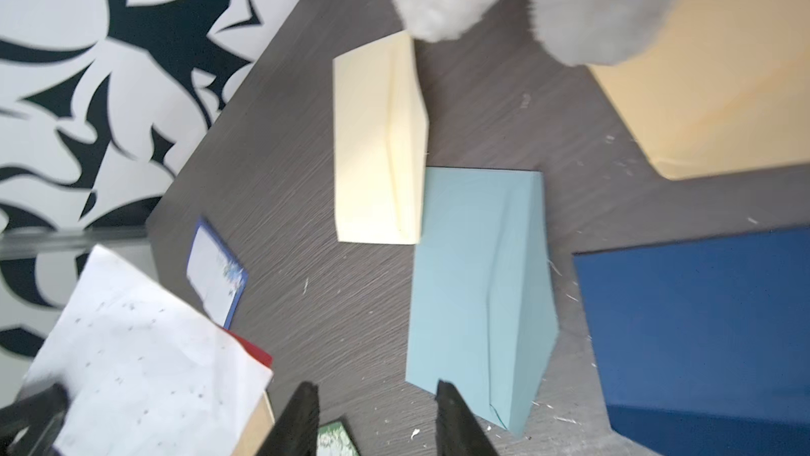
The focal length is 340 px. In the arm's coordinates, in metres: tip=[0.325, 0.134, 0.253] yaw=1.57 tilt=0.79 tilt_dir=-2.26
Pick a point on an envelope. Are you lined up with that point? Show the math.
Envelope: at (483, 333)
Spot straight below the gripper: (561, 272)
Error right in the picture ≈ -0.067 m
Error up in the picture ≈ -0.062 m
Picture right, in the arm's axes = (cos(yaw), sin(yaw)) = (cos(1.57), sin(1.57)) = (0.001, 1.000)
Picture up, in the arm's axes = (-sin(yaw), cos(yaw)) = (-1.000, 0.001)
Move = error right × picture right + error up × picture up = -0.067 × (0.001, 1.000) + (-0.062) × (-1.000, 0.001) = (0.062, -0.067) m
Goal = tip + move = (0.325, 0.134) + (0.062, -0.067) = (0.387, 0.067) m
Distance to move = √(0.062² + (-0.067)²) = 0.091 m
Lined up (within 0.02 m)? 0.091 ≥ 0.02, so no
